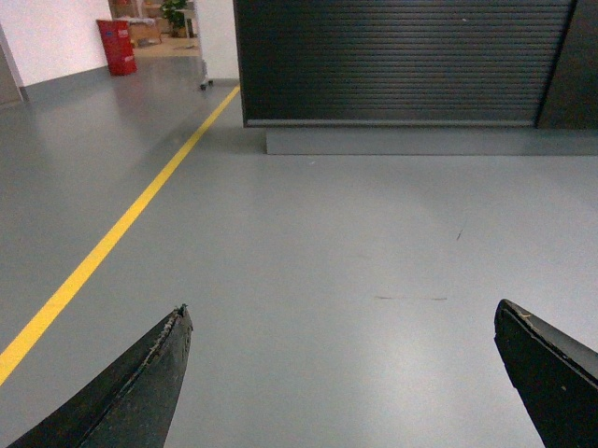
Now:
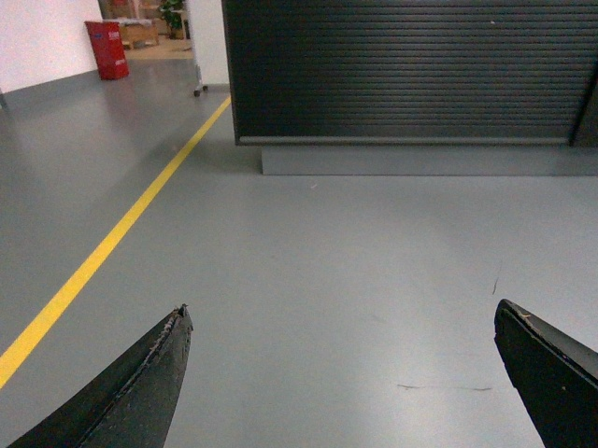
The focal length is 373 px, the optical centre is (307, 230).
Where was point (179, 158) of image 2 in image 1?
[190, 144]
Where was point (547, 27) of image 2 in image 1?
[513, 24]
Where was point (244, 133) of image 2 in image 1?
[251, 117]
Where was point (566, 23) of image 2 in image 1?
[530, 21]
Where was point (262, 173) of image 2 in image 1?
[266, 153]
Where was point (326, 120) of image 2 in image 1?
[324, 105]
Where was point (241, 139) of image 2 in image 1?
[248, 122]
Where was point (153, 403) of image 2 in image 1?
on the gripper
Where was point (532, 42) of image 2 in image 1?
[501, 37]
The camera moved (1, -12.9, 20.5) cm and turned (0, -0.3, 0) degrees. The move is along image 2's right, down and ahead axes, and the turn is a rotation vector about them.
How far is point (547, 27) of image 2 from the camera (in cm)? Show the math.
Same point in image 1: (513, 24)
Lens distortion: small
With the camera's turn undone = (513, 24) rotated by (0, 0.3, 0) degrees = (516, 23)
Parallax in x = 516 − 547 = -31 px
Pixels from centre = 516 − 307 = 209 px
Depth = (focal length × move right − pixels from centre × move ahead) / parallax = (373 × 1 − 209 × 20.5) / (-31) = (373 − 4284.5) / (-31) = -3911.5 / (-31) = 126.2 cm
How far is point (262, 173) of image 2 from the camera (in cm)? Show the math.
Same point in image 1: (266, 153)
Lens distortion: small
With the camera's turn undone = (266, 153) rotated by (0, 0.3, 0) degrees = (268, 153)
Parallax in y = 153 − 173 = -20 px
Pixels from centre = 153 − 230 = -77 px
Depth = (focal length × move down − pixels from centre × move ahead) / parallax = (373 × (-12.9) − (-77) × 20.5) / (-20) = (-4811.7 − (-1578.5)) / (-20) = -3233.2 / (-20) = 161.7 cm
